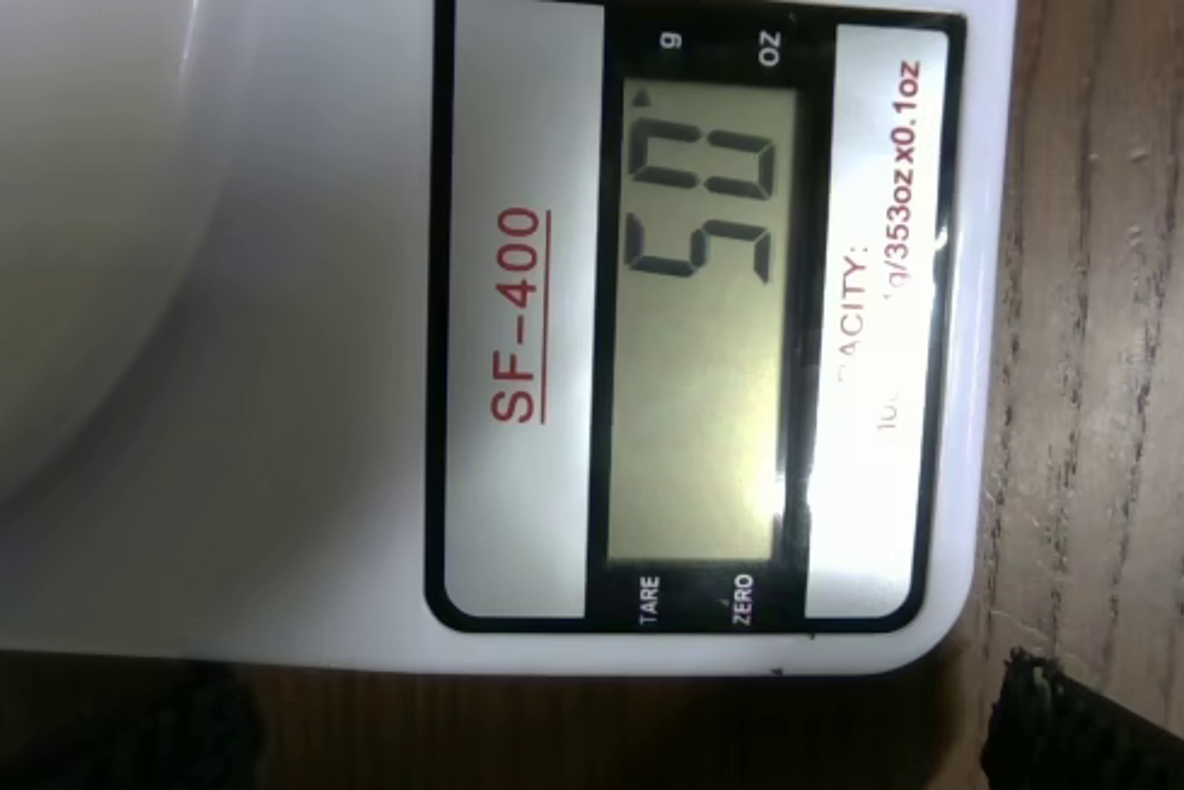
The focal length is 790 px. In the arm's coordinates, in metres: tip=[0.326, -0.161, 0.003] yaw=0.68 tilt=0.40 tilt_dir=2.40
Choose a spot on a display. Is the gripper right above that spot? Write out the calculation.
Display: at (697, 491)
Spot straight below the gripper: (624, 685)
Error right in the picture ≈ 0.008 m
Error up in the picture ≈ 0.028 m
Picture right, in the arm's axes = (cos(yaw), sin(yaw)) = (cos(0.68), sin(0.68)) = (0.778, 0.629)
Picture up, in the arm's axes = (-sin(yaw), cos(yaw)) = (-0.629, 0.778)
Move = error right × picture right + error up × picture up = 0.008 × (0.778, 0.629) + 0.028 × (-0.629, 0.778) = (-0.011, 0.027) m
Target = tip + move = (0.326, -0.161) + (-0.011, 0.027) = (0.315, -0.134) m
Distance to move = √((-0.011)² + 0.027²) = 0.029 m
Lined up (within 0.02 m)? 0.029 ≥ 0.02, so no
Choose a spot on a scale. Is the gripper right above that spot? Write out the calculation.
Scale: at (544, 407)
Spot straight below the gripper: (624, 685)
Error right in the picture ≈ -0.008 m
Error up in the picture ≈ 0.038 m
Picture right, in the arm's axes = (cos(yaw), sin(yaw)) = (cos(0.68), sin(0.68)) = (0.778, 0.629)
Picture up, in the arm's axes = (-sin(yaw), cos(yaw)) = (-0.629, 0.778)
Move = error right × picture right + error up × picture up = -0.008 × (0.778, 0.629) + 0.038 × (-0.629, 0.778) = (-0.030, 0.025) m
Target = tip + move = (0.326, -0.161) + (-0.030, 0.025) = (0.296, -0.136) m
Distance to move = √((-0.030)² + 0.025²) = 0.039 m
Lined up (within 0.02 m)? 0.039 ≥ 0.02, so no
